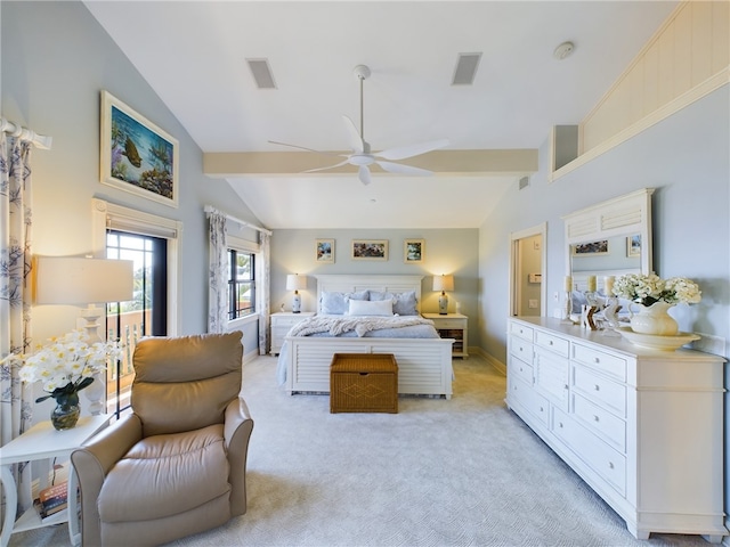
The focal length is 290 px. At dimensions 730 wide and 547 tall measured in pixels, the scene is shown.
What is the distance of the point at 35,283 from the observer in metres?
1.78

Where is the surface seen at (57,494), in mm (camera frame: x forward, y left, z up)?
(1706, 1784, -1281)

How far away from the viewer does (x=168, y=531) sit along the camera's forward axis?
1.55 m

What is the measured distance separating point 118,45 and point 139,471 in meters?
3.20

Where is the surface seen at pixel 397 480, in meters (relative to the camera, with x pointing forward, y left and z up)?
(2.15, -0.24, -1.51)

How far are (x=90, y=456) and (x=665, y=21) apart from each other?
15.2 ft

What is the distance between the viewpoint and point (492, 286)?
504 centimetres

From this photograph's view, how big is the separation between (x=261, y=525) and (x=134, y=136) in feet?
10.6

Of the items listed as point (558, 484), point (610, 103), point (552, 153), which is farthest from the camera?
point (552, 153)

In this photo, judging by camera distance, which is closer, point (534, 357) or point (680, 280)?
point (680, 280)

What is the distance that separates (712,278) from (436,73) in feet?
8.04

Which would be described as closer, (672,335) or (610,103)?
(672,335)

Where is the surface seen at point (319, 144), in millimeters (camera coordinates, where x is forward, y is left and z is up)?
(3488, 535, 1536)

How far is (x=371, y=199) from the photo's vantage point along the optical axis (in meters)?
4.93

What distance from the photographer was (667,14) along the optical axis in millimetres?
2123

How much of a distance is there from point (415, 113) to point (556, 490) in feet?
11.2

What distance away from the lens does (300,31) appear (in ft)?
7.50

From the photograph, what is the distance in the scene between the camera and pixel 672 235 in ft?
6.56

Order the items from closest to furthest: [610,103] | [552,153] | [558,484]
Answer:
1. [558,484]
2. [610,103]
3. [552,153]

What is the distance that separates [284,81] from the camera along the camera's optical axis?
2717mm

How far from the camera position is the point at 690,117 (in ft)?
6.13

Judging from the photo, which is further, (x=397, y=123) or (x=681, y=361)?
(x=397, y=123)

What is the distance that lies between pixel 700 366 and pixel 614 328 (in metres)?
0.53
